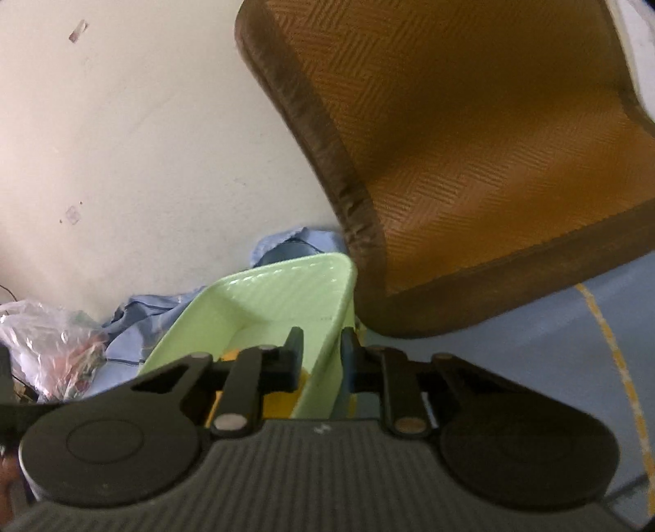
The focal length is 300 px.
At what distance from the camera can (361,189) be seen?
27.2 centimetres

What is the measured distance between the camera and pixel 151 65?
219 mm

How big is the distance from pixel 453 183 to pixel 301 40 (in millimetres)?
176

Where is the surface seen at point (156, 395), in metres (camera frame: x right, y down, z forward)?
(-0.040, 0.031, 0.059)

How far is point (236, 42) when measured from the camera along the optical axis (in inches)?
7.67

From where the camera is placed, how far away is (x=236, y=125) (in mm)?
261

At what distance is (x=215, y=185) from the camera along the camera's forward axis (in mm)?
302

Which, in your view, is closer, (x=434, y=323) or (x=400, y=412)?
(x=400, y=412)

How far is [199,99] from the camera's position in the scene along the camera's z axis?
0.244 m

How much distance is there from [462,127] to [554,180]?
0.313 ft

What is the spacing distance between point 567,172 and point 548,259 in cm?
10.6

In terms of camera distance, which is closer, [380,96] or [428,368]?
[428,368]

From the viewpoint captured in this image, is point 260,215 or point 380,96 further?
point 260,215

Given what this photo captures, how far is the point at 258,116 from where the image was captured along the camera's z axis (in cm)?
25.4

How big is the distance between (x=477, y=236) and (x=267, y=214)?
0.690 feet

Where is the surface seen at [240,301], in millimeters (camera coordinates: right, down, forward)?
(-80, 36, 285)

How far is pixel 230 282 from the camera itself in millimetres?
282
